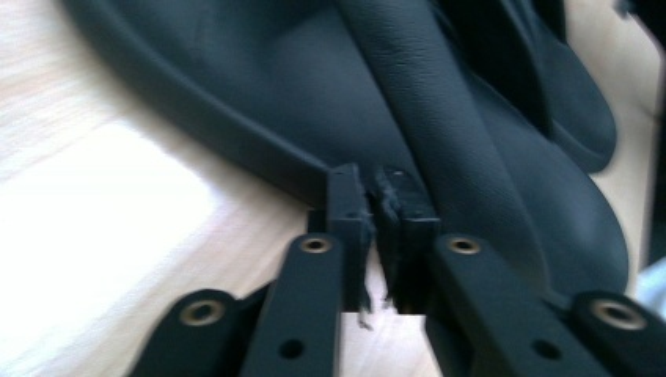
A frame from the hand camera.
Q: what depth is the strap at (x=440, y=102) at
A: Somewhere near 8.9cm.
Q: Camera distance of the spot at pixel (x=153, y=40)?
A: 9.6cm.
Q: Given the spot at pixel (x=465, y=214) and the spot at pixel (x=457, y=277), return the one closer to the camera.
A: The spot at pixel (x=457, y=277), I think.
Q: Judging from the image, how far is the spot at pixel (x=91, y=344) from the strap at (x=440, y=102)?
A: Roughly 10.9cm in a straight line.
